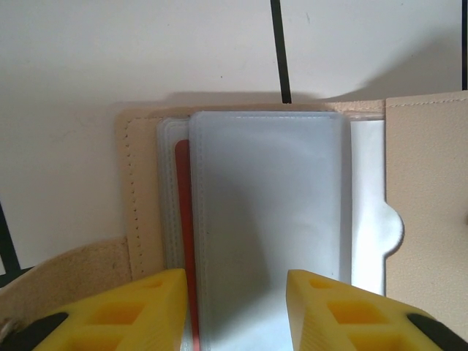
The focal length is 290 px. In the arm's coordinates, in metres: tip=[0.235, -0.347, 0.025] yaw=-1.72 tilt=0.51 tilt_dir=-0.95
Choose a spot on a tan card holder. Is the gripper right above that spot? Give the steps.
Tan card holder: pixel (412, 137)
Where the gripper would land: (227, 270)
Gap right in the image ≈ 0.073 m
Gap up in the image ≈ 0.046 m
Image right, in the arm's axes = (cos(yaw), sin(yaw)) = (cos(-1.72), sin(-1.72)) = (-0.149, -0.989)
Image up, in the arm's axes = (-sin(yaw), cos(yaw)) = (0.989, -0.149)
Move = gap right × image right + gap up × image up = 0.073 × (-0.149, -0.989) + 0.046 × (0.989, -0.149) = (0.035, -0.079) m
Goal = tip + move = (0.235, -0.347) + (0.035, -0.079) = (0.270, -0.426) m
Length of the move = √(0.035² + (-0.079)²) = 0.086 m
Lined up (within 0.02 m)? 0.086 ≥ 0.02, so no
